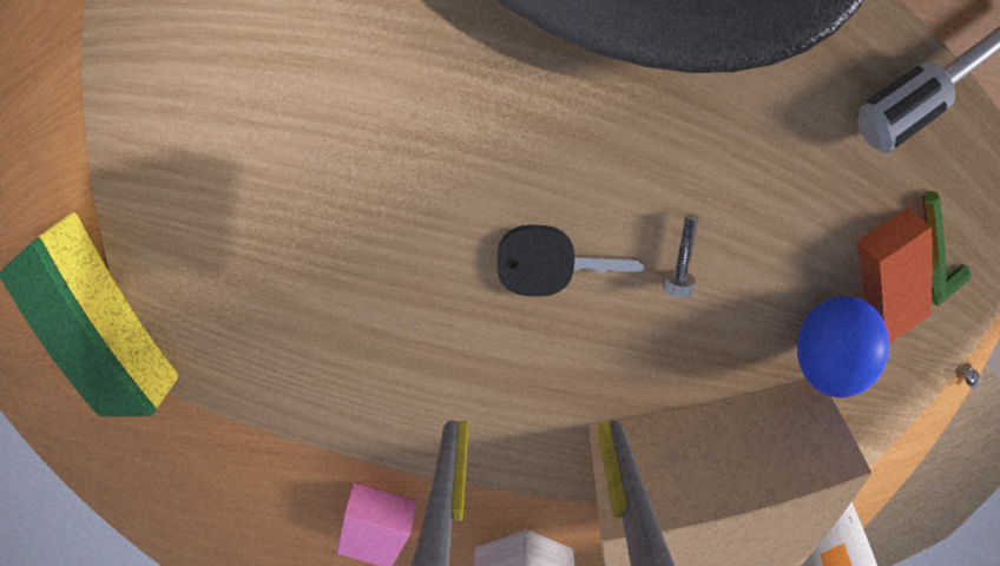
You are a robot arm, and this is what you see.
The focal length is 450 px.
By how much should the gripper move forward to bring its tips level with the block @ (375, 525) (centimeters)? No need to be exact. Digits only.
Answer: 6
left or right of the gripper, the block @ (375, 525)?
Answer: left
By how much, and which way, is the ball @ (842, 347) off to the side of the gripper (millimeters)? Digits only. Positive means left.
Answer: -121
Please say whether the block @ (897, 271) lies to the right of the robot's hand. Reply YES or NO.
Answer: YES
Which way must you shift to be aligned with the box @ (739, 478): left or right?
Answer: right
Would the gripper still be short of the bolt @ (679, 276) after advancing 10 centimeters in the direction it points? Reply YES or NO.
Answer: NO
